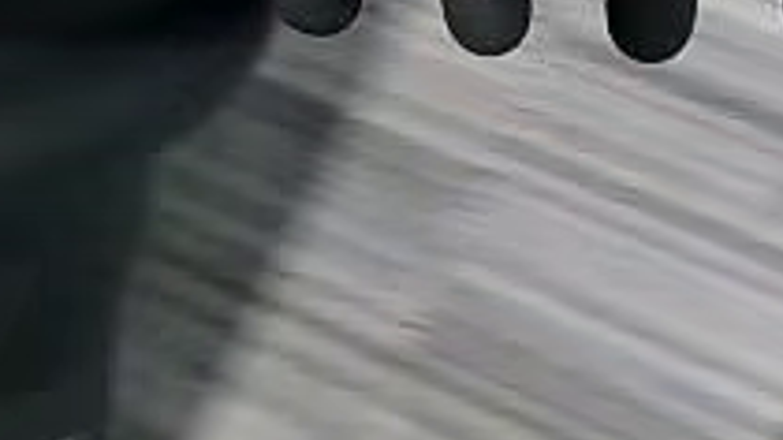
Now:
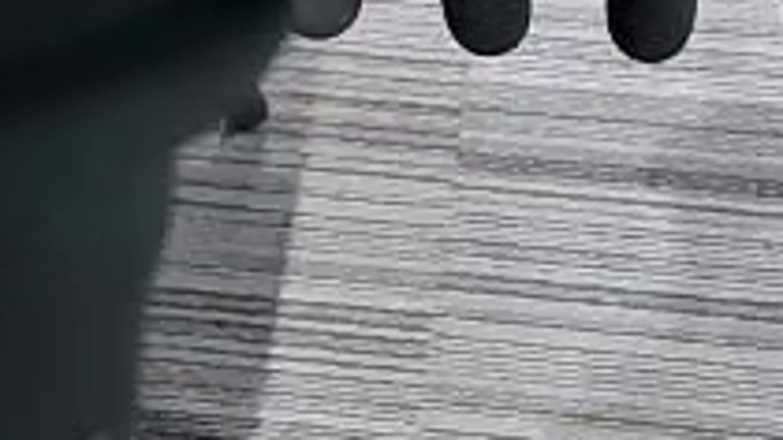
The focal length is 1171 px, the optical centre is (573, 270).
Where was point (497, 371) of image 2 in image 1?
[546, 230]
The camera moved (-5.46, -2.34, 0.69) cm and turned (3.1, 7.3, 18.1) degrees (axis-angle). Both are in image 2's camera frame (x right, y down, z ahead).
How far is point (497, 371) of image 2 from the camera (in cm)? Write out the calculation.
Same point in image 1: (546, 230)
Lens distortion: small
Corrected for the turn = (546, 230) rotated by (-3.1, -7.3, -18.1) degrees = (397, 326)
Disparity in x = 397 − 497 = -100 px
Pixels from centre = 397 − 573 = -176 px
Depth = (focal length × move right − pixels from centre × move ahead) ÷ disparity = (1171 × (-5.46) − (-176) × 0.69) ÷ (-100) = (-6393.66 − (-121.44)) ÷ (-100) = -6272.22 ÷ (-100) = 62.7 cm
